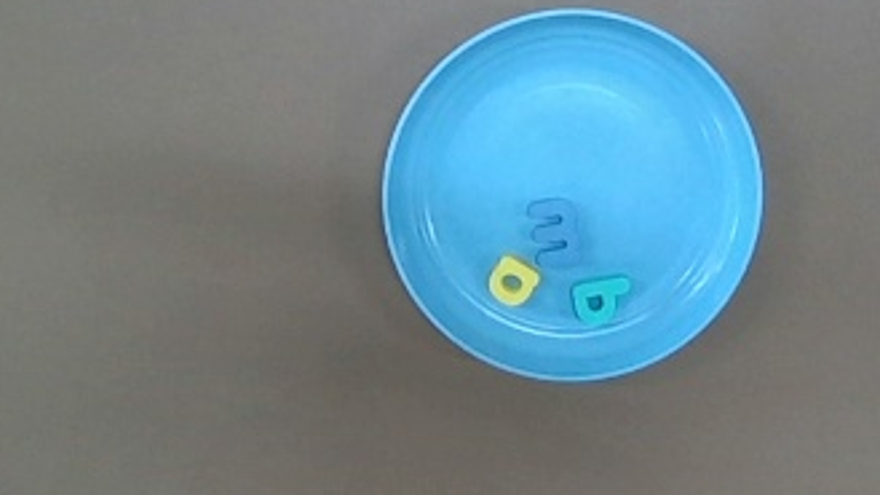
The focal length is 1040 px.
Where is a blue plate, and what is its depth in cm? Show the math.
Location: (576, 167)
Edges: (383, 195), (760, 195)
Size in pixels = 760 - 383 = 377 px
Actual size ~ 19.7 cm
Distance = focal length * actual size / size in pixels = 1040 * 19.7 / 377 = 54.3 cm
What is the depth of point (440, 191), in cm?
55.2
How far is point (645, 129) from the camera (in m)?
0.55
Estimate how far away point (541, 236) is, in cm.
56.0
